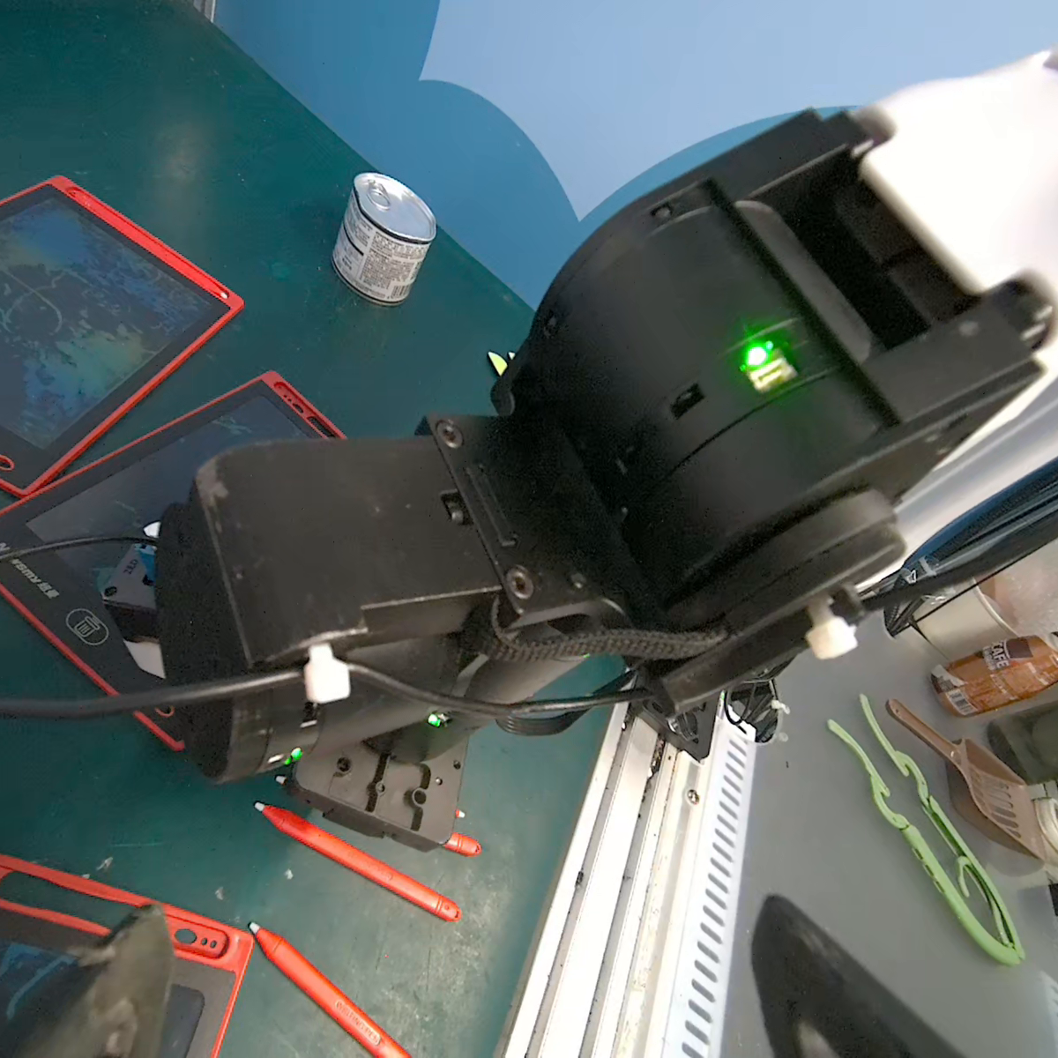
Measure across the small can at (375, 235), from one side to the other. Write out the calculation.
Real size ≈ 7.0 cm
Edge pixels: (342, 221), (423, 257)
Size in pixels = √((423 − 342)² + (257 − 221)²) = 89 px
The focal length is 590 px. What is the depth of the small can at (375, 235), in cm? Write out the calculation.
Depth = focal length × real size / size in pixels = 590 × 7.0 / 89 = 46.4 cm
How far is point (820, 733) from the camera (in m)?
0.522
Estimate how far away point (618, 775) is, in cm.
39.7
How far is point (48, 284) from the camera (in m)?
0.366
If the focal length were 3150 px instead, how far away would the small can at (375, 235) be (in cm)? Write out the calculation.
Depth = focal length × real size / size in pixels = 3150 × 7.0 / 89 = 247.8 cm
